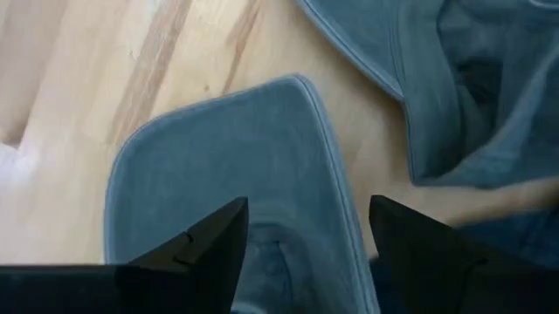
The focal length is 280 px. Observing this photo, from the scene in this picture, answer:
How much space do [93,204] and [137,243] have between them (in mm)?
59

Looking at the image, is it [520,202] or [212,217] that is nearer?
[212,217]

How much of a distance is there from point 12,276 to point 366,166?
165mm

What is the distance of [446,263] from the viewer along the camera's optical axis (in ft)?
0.209

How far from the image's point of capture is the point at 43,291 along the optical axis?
0.115 ft

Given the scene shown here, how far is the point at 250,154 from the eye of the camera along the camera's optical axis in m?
0.177

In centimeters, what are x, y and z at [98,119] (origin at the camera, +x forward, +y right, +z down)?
(20.5, -13.4, -2.9)

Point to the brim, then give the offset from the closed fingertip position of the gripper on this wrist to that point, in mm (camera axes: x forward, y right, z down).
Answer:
(236, 182), offset (71, -39, -3)

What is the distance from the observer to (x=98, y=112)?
0.205 m

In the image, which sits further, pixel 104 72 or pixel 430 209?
pixel 104 72

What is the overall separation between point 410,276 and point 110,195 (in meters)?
0.168

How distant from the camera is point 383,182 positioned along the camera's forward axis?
0.569ft

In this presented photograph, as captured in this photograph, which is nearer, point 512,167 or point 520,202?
point 512,167

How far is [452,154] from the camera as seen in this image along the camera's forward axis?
147mm

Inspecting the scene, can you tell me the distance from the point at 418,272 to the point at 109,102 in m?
0.218

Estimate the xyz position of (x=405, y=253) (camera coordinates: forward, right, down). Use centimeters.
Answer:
(8.0, 3.6, 2.7)

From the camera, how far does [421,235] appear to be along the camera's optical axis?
7.3 centimetres

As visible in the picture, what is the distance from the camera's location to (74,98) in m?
0.208
